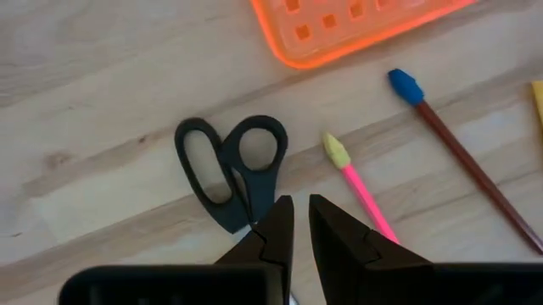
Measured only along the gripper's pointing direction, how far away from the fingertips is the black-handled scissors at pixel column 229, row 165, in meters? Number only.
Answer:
0.068
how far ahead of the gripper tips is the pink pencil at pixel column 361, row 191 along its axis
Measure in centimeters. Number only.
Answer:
7.3
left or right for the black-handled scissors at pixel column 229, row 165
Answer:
left
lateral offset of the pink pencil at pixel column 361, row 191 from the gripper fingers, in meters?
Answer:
0.050 to the right
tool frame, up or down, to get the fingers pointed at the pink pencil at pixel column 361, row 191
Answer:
down
